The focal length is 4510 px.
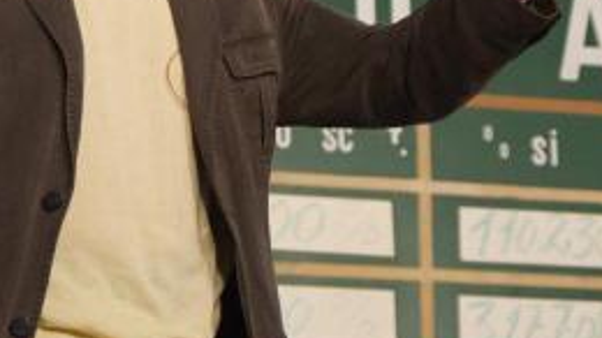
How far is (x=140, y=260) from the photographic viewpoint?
4.03m

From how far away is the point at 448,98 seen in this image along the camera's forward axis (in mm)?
4638

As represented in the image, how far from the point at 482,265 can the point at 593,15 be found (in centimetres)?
65

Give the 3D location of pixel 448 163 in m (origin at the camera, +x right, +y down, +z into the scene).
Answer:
(0.26, -0.01, 7.91)

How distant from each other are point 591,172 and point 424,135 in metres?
0.36

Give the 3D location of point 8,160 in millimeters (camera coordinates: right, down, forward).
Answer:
(-260, -7, 4006)

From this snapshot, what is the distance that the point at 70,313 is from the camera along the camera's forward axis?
3.97 meters

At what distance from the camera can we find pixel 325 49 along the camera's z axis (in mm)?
4753

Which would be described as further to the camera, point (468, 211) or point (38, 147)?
point (468, 211)

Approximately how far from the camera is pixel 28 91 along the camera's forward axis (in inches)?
160

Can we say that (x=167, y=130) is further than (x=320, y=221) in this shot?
No

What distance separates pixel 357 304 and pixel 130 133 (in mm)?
3586

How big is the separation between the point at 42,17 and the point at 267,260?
0.32m

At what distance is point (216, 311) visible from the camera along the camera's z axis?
417 centimetres

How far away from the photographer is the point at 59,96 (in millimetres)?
4068

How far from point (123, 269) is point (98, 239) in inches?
1.5

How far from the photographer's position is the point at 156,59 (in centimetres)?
426

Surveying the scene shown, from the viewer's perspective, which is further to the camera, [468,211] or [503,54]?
[468,211]

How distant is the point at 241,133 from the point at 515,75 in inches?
151

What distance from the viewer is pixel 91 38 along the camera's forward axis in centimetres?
420

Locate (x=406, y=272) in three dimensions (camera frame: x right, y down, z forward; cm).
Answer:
(18, 18, 777)
